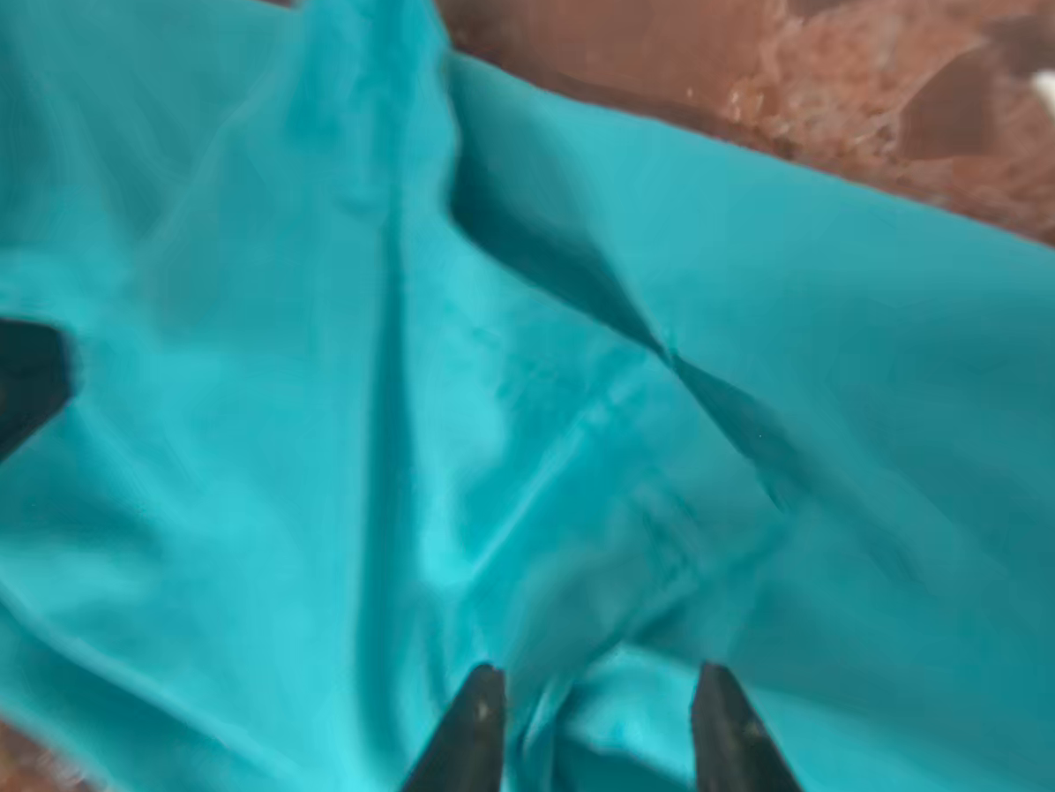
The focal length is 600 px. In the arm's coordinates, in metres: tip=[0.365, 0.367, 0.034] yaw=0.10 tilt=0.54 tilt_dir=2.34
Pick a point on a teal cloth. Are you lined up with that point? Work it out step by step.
Teal cloth: pixel (534, 385)
Going straight down, the gripper lands at: (612, 646)
Error right in the picture ~ -0.016 m
Error up in the picture ~ 0.043 m
Picture right, in the arm's axes = (cos(yaw), sin(yaw)) = (cos(0.10), sin(0.10)) = (0.995, 0.100)
Picture up, in the arm's axes = (-sin(yaw), cos(yaw)) = (-0.100, 0.995)
Move = error right * picture right + error up * picture up = -0.016 * (0.995, 0.100) + 0.043 * (-0.100, 0.995) = (-0.020, 0.041) m
Goal = tip + move = (0.365, 0.367) + (-0.020, 0.041) = (0.345, 0.408) m
Distance to move = sqrt((-0.020)**2 + 0.041**2) = 0.046 m
Lined up (within 0.02 m)? 0.046 >= 0.02, so no
